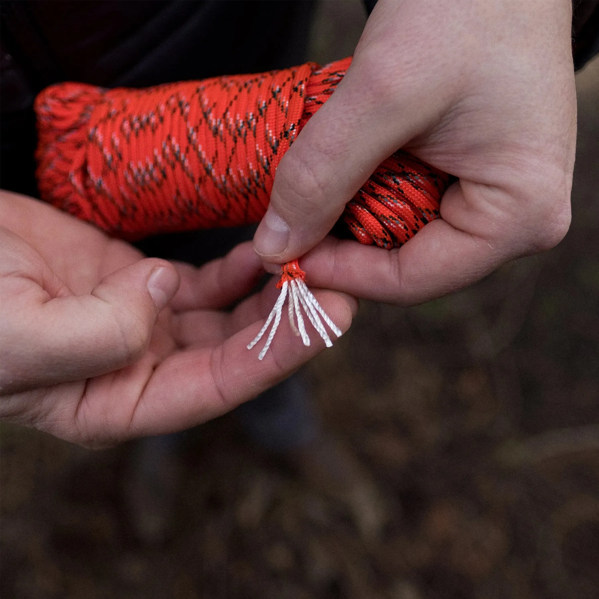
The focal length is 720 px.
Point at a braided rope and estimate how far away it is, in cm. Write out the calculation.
Location: (211, 163)
Opposite edges: (40, 136), (438, 202)
Size in the image = √((438 - 40)² + (202 - 136)²) = 403 px
Actual size ≈ 13.5 cm
Distance = focal length × actual size / size in the image = 720 × 13.5 / 403 = 24.1 cm
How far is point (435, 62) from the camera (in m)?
0.186
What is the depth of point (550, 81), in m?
0.191
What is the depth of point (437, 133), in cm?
19.9
